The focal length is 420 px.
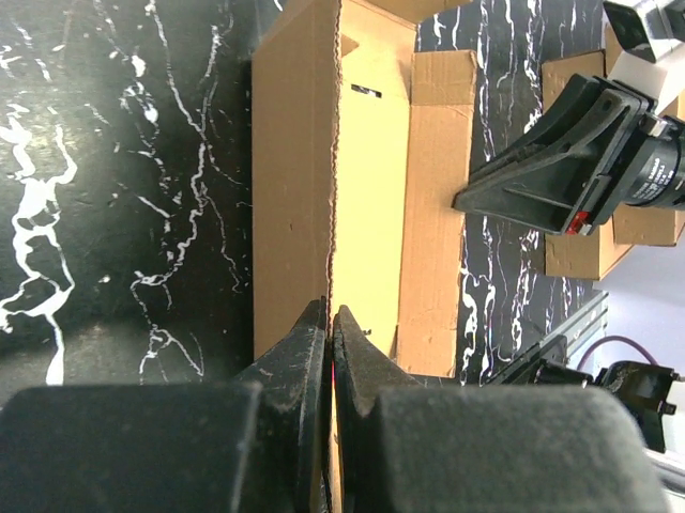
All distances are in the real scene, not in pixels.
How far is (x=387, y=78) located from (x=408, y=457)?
31.1 centimetres

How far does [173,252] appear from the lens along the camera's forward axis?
215mm

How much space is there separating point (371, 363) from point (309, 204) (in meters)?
0.087

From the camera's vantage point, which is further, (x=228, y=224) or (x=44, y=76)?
(x=228, y=224)

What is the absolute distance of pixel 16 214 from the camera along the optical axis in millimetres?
170

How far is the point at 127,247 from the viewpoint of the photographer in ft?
0.656

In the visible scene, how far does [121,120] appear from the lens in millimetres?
193

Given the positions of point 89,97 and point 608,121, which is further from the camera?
point 608,121

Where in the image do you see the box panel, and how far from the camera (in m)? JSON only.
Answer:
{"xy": [369, 160], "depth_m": 0.299}

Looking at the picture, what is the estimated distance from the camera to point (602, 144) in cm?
26.8

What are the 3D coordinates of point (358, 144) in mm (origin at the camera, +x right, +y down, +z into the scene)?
(16, -80, 292)

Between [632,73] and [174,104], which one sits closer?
[174,104]

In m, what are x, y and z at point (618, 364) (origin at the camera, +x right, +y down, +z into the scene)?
(0.328, 0.122, 0.479)

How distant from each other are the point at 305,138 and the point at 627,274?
731 millimetres

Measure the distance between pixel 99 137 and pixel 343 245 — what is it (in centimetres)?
15.8

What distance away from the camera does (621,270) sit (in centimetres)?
69.9

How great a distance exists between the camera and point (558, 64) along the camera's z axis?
0.466 meters

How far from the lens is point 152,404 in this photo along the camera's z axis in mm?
32
